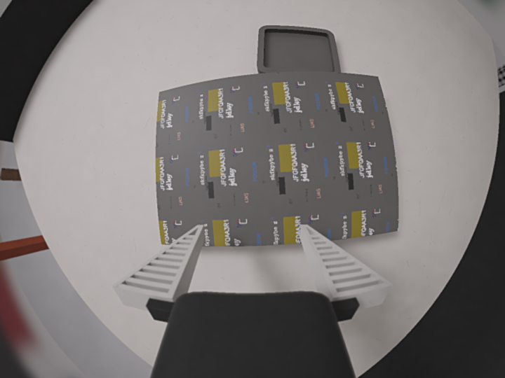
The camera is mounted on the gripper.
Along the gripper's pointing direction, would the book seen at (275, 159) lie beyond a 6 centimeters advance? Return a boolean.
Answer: False
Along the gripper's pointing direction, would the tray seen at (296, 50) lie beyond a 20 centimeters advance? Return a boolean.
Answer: False
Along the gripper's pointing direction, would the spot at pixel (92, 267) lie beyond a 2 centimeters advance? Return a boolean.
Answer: True
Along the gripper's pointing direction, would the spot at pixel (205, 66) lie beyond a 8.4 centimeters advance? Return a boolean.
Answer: True
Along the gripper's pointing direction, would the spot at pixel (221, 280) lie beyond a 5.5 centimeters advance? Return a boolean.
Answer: False
